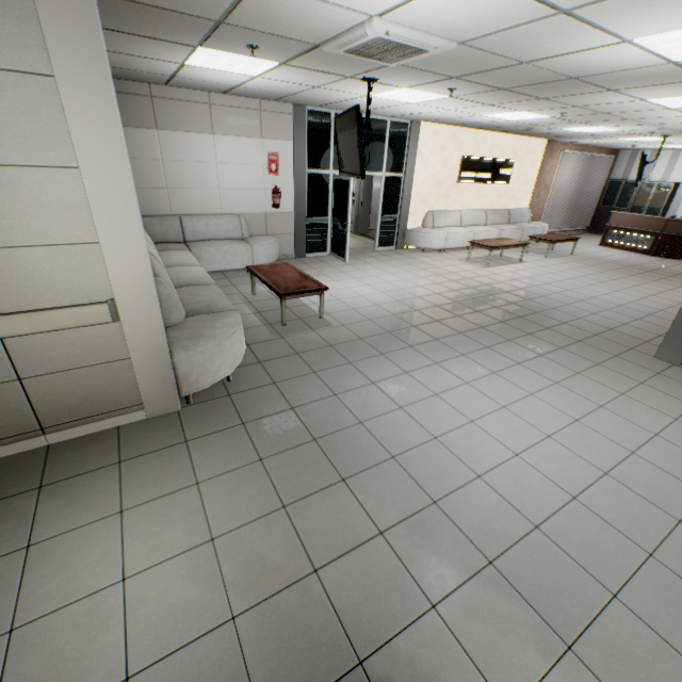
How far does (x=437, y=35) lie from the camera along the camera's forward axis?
3.09 meters

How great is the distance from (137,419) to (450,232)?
9.30 m

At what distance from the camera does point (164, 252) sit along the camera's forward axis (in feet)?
20.4

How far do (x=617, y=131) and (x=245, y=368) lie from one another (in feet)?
36.0

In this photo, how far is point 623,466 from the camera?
2980 millimetres

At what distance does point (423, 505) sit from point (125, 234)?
2986mm

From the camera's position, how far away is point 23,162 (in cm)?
212

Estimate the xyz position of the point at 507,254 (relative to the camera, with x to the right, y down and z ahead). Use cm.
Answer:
(514, -268, 1052)

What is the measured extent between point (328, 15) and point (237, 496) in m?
3.88

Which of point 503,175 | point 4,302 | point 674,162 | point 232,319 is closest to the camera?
point 4,302

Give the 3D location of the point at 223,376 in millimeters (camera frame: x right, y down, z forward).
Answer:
(-1234, 374, 3574)

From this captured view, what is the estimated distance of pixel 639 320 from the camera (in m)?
6.11

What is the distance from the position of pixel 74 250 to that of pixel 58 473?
169 centimetres

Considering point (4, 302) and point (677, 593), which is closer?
point (677, 593)

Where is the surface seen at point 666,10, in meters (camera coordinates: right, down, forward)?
(2.29, -2.33, 2.40)

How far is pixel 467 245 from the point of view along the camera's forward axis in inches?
415

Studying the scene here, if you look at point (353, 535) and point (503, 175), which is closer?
point (353, 535)

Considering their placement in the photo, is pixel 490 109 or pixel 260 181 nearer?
pixel 490 109

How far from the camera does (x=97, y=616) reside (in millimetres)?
1832

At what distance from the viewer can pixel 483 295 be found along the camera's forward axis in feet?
22.6

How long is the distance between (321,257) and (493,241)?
476 centimetres

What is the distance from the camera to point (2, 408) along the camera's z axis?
2.62m

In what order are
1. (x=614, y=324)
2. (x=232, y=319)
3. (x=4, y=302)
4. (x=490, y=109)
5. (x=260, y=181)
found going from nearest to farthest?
(x=4, y=302), (x=232, y=319), (x=614, y=324), (x=490, y=109), (x=260, y=181)
